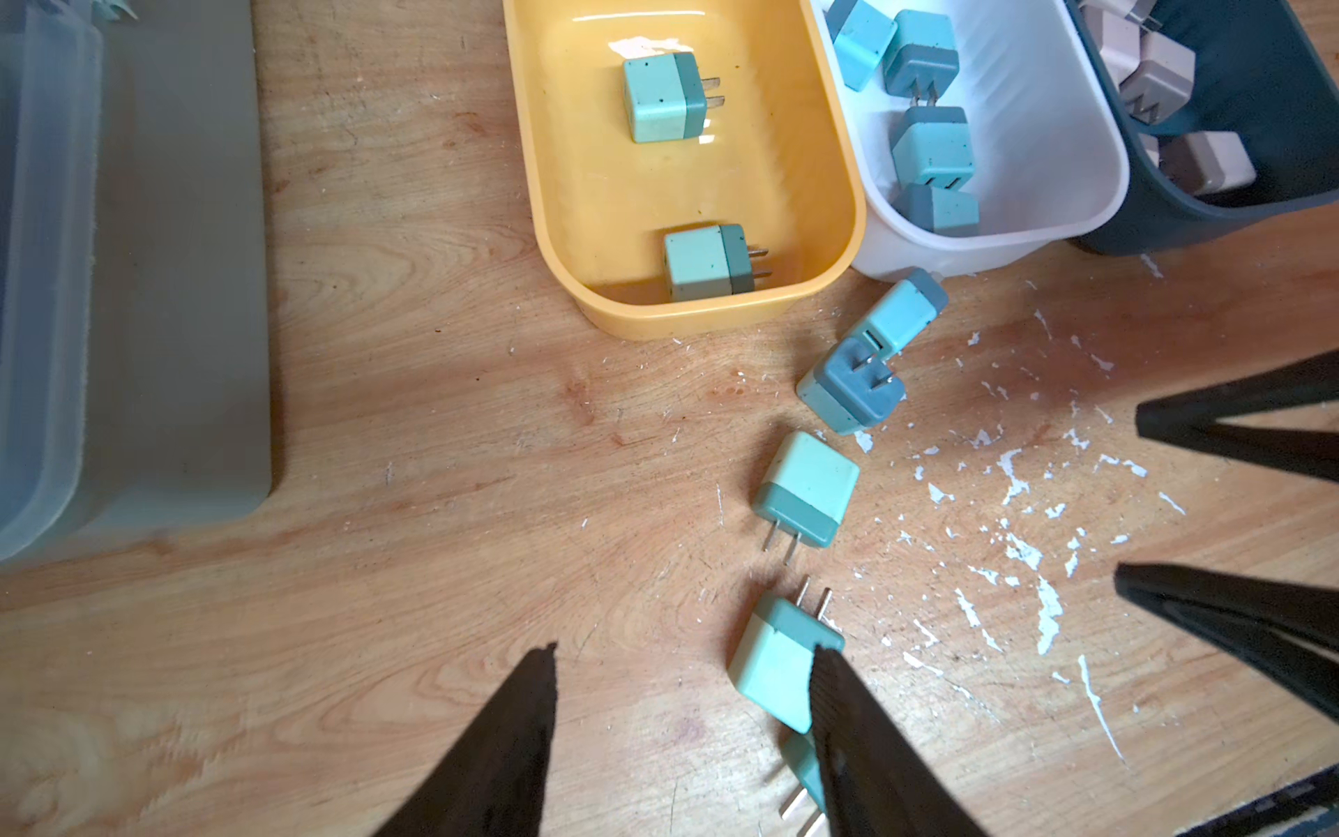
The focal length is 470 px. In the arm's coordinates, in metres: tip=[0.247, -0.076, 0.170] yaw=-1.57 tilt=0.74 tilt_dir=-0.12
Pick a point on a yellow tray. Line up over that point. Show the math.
Yellow tray: pixel (764, 172)
Going straight down, the gripper lands at: (645, 591)
Error right in the image ≈ 0.073 m
Error up in the image ≈ 0.241 m
Image right, in the arm's axes = (cos(yaw), sin(yaw)) = (cos(-1.57), sin(-1.57)) = (0.001, -1.000)
Image up, in the arm's axes = (-sin(yaw), cos(yaw)) = (1.000, 0.001)
Move = error right * image right + error up * image up = 0.073 * (0.001, -1.000) + 0.241 * (1.000, 0.001) = (0.241, -0.073) m
New position = tip + move = (0.247, -0.076) + (0.241, -0.073) = (0.488, -0.149) m
Length of the move = sqrt(0.241^2 + (-0.073)^2) = 0.252 m
Lined up already (within 0.02 m)? 0.252 >= 0.02, so no
